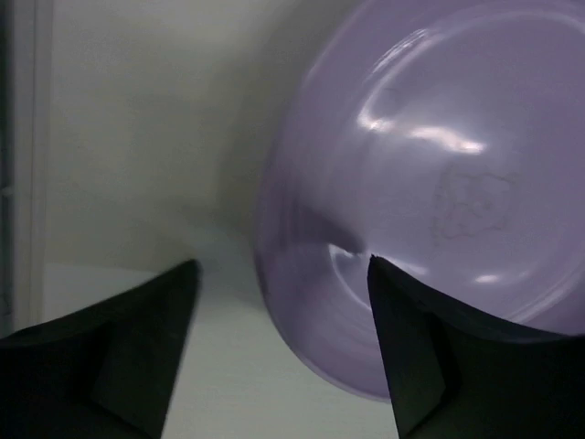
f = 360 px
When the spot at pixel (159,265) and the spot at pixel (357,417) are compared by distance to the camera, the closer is the spot at pixel (159,265).
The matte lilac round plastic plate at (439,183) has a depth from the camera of 144 millimetres.
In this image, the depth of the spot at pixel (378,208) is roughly 144 millimetres.
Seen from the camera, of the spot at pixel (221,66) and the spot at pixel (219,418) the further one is the spot at pixel (219,418).
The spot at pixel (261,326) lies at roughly 167 millimetres from the camera.
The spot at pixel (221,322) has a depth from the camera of 162 millimetres.
